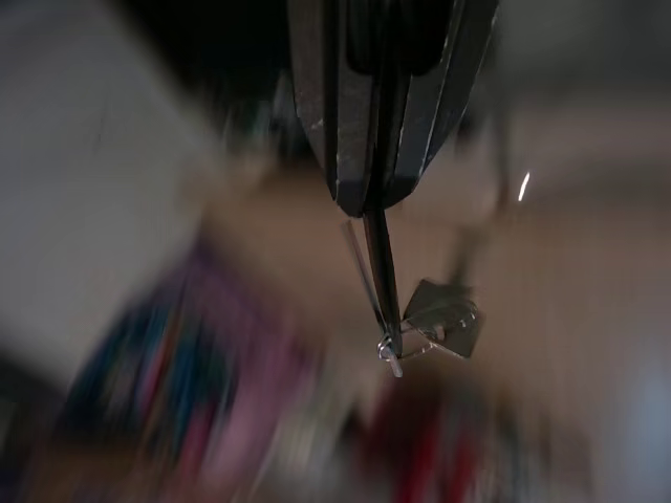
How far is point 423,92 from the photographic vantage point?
0.232ft

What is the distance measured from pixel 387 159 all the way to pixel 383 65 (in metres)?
0.019

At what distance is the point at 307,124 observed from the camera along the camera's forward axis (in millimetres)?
77

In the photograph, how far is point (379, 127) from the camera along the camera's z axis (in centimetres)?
7.7

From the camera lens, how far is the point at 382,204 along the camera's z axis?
0.310 feet

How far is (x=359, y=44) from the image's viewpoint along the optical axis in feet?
0.215

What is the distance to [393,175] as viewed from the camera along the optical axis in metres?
0.086

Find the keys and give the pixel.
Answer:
[435, 319]

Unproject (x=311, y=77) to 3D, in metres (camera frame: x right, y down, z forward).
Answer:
(-0.004, -0.028, 0.070)

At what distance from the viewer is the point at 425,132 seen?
7.7 centimetres

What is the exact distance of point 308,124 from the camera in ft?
0.252

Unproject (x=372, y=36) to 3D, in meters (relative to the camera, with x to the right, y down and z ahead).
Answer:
(0.006, -0.032, 0.064)
